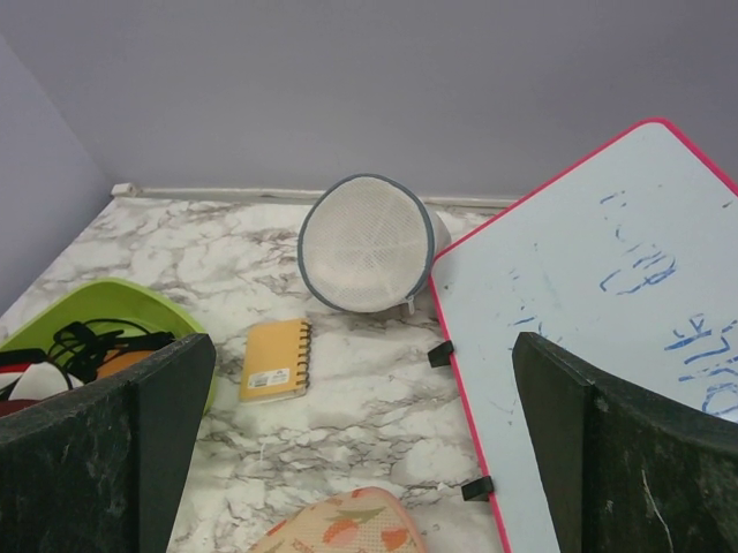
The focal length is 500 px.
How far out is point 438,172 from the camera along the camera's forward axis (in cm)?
74.6

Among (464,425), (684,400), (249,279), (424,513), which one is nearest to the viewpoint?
(684,400)

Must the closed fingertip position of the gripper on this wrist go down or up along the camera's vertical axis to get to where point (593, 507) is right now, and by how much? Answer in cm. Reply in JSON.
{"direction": "down", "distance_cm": 2.5}

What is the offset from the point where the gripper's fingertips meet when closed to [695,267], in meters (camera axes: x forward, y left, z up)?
(0.249, -0.270, 0.027)

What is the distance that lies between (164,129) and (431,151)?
0.46 metres

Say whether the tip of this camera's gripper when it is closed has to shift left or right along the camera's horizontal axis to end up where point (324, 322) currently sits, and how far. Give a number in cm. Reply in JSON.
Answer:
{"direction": "left", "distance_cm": 5.3}

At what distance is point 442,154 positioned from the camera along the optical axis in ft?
2.36

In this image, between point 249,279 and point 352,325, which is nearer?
point 352,325

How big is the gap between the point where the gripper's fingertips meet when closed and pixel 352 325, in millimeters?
477

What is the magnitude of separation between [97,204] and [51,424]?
1.03 m

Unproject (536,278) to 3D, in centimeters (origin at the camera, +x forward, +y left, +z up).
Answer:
(49.8, -16.9, -0.2)

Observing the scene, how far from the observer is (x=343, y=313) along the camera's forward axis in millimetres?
641

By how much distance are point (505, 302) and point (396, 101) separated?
1.081 feet

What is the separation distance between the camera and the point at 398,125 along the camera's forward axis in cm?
70.4

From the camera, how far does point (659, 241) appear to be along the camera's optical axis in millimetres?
430

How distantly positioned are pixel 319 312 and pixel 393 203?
176 millimetres

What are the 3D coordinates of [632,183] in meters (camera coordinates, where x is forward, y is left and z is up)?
(0.473, -0.254, 0.090)

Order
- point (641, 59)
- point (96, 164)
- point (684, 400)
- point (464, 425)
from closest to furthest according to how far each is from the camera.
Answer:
point (684, 400) < point (464, 425) < point (641, 59) < point (96, 164)

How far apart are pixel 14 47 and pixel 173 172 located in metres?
0.30

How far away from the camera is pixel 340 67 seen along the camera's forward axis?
2.175 ft

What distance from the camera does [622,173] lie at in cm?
48.7

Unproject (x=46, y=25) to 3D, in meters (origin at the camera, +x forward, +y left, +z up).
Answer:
(0.760, 0.485, 0.377)

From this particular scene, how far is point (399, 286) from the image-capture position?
0.56 metres

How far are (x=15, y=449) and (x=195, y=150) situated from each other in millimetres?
864

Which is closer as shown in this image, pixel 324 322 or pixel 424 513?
pixel 424 513

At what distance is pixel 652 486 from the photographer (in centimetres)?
7.3

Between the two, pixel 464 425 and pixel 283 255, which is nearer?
pixel 464 425
